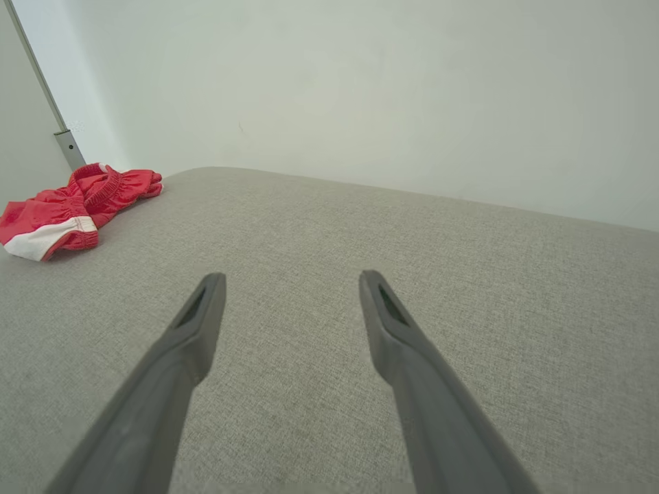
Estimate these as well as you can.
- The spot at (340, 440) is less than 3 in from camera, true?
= nope
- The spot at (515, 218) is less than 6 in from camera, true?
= nope
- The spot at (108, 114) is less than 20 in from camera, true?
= nope
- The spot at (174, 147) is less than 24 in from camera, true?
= nope
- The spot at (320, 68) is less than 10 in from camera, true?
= nope
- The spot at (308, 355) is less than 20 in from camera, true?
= yep
